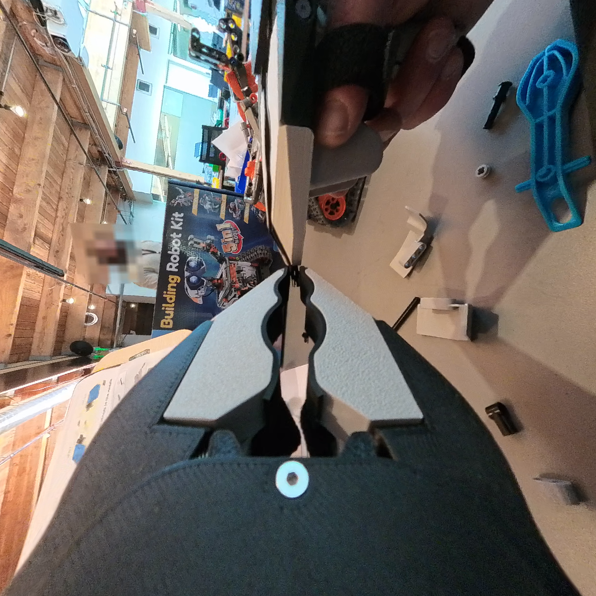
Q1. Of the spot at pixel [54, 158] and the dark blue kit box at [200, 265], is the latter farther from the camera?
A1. Nope

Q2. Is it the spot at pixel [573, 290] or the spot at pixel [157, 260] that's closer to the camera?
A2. The spot at pixel [573, 290]

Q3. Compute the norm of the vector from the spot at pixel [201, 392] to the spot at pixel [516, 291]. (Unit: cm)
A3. 17 cm

